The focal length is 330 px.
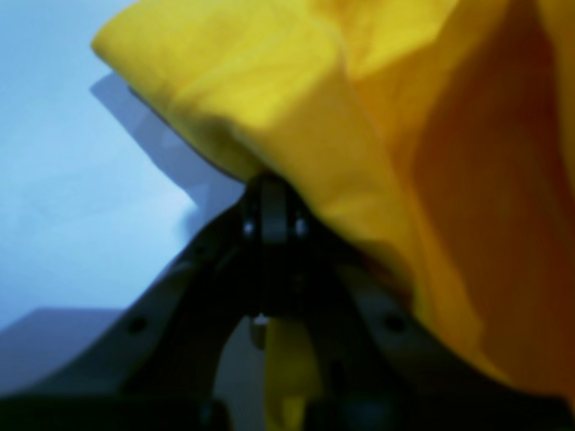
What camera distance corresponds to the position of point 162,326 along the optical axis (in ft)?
0.198

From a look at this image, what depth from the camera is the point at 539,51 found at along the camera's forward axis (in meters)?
0.133

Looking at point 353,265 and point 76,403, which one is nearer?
point 76,403

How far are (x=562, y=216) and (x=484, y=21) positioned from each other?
0.280 ft

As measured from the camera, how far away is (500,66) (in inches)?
5.16

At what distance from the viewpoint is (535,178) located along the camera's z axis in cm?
14.0

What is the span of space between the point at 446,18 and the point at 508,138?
0.178 feet

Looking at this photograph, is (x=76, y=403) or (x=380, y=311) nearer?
(x=76, y=403)

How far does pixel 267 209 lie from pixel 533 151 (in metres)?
0.121

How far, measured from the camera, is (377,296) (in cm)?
7.2

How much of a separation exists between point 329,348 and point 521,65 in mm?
133

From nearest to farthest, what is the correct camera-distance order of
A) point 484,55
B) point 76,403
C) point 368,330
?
point 76,403
point 368,330
point 484,55

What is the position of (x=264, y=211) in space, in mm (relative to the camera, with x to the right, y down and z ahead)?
(-7, -1, 92)

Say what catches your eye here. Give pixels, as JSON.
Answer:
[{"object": "t-shirt", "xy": [360, 120]}]

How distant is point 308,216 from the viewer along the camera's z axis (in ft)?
0.316

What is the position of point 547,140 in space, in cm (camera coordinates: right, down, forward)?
(10.7, -3.1, 13.9)

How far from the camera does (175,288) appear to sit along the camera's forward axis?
0.070 meters

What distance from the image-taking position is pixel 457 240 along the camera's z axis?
133 mm
